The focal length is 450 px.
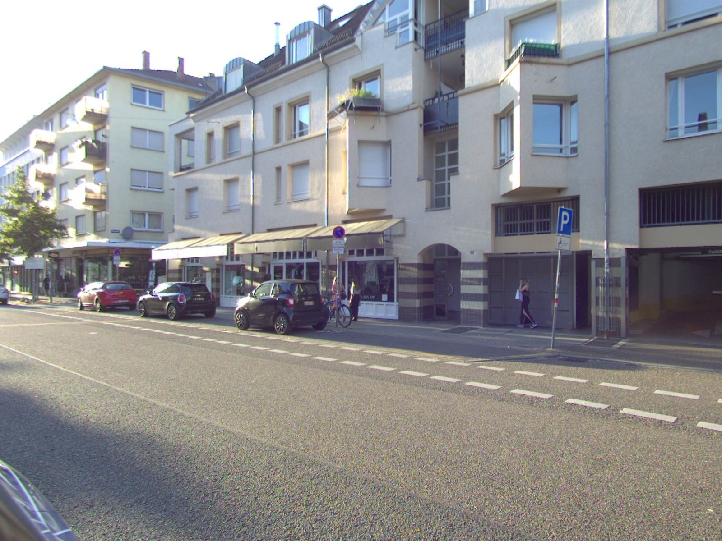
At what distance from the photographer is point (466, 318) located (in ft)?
46.7

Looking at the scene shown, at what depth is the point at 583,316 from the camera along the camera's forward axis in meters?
13.7

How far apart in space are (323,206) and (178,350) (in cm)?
1009

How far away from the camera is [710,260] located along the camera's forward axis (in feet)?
64.9

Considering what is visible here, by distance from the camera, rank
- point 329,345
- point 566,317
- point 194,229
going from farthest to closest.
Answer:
point 194,229 > point 566,317 > point 329,345

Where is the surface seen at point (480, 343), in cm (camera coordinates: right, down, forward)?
(301, 177, 1115)

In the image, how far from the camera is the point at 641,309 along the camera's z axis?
47.5 feet

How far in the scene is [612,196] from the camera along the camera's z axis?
453 inches

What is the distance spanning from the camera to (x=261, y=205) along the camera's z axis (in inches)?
847

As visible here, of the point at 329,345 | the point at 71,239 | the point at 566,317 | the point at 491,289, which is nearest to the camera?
the point at 329,345

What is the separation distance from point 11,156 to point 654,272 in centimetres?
6343

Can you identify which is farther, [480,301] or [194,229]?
[194,229]

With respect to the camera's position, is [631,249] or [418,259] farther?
[418,259]

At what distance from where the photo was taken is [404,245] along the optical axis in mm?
15890

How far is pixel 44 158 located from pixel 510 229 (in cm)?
4519

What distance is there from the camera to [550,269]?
45.7 ft

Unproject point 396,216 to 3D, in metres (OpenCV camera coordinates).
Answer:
(1.31, -1.90, 16.15)

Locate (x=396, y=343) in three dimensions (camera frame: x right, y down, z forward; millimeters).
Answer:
(919, 1784, 11318)

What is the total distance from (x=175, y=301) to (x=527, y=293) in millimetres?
12737

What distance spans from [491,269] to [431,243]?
7.40 feet

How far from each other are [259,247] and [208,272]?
20.9 feet

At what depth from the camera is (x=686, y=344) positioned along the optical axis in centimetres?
1011

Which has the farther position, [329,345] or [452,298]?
[452,298]
